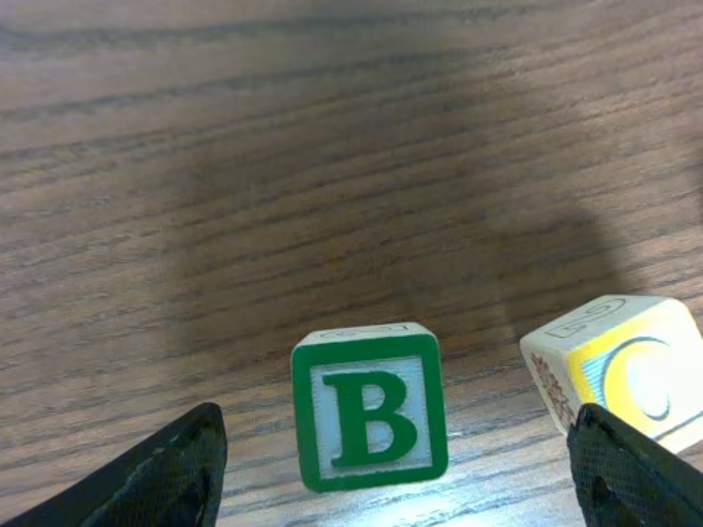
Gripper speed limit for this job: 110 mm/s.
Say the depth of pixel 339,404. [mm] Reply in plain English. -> 95mm.
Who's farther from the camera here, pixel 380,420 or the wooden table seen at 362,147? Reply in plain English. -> The wooden table seen at 362,147 is further.
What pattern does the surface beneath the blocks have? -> It has a brown wood grain with darker streaks running across it.
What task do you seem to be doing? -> Picking up a toy block
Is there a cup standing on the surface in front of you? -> No, there is no cup in view.
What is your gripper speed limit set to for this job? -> 110 mm/s
